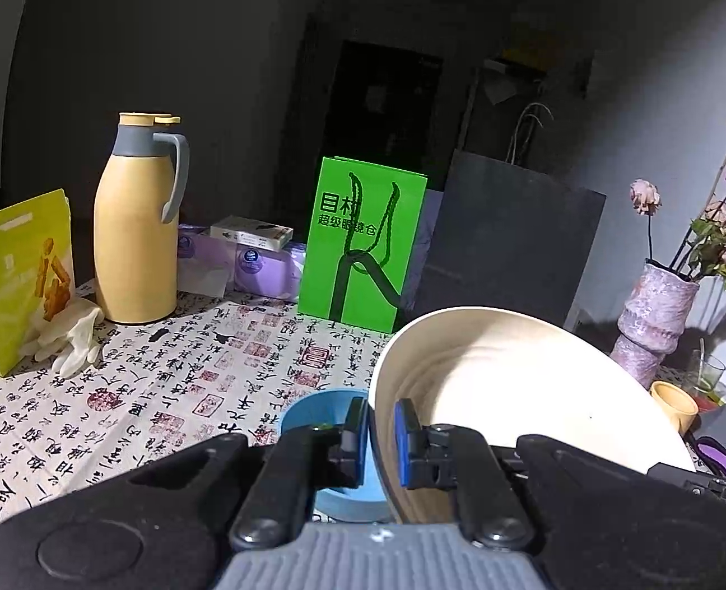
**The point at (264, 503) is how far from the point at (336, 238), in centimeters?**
About 64.4 cm.

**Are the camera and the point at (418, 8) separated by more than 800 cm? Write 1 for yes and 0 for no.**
0

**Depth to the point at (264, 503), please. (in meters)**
About 0.064 m.

